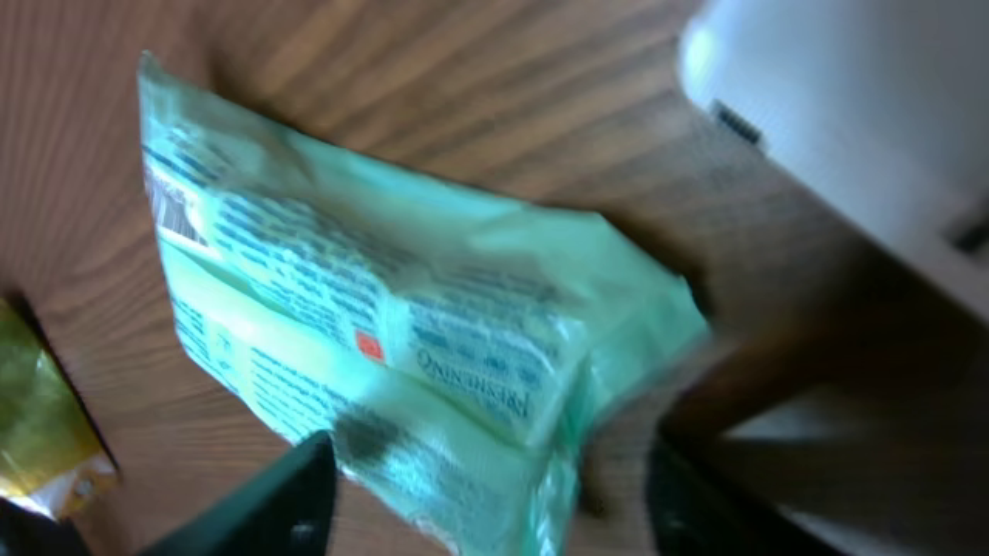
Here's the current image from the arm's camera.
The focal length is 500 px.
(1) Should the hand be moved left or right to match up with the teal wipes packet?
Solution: left
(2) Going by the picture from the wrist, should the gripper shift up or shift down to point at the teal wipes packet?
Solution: up
